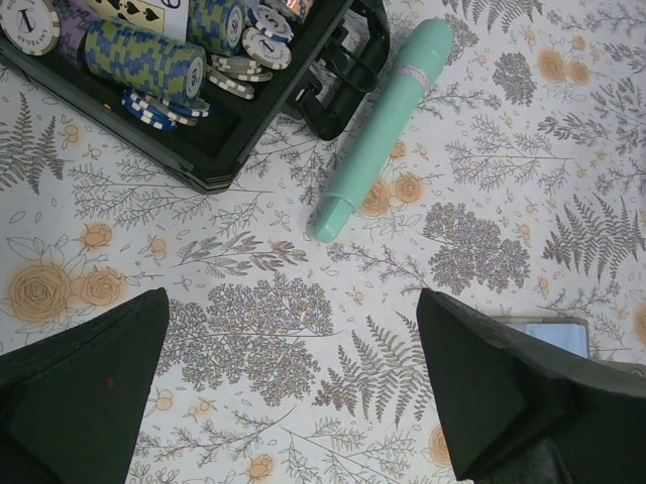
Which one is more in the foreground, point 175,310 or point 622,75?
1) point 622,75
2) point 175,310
2

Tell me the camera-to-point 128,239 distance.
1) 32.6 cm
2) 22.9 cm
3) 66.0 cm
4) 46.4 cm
1

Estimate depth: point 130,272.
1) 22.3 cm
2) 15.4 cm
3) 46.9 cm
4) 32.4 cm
4

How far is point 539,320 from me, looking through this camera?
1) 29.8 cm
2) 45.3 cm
2

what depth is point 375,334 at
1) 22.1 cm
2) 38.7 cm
2

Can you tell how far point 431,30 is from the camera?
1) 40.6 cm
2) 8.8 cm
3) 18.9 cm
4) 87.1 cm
1

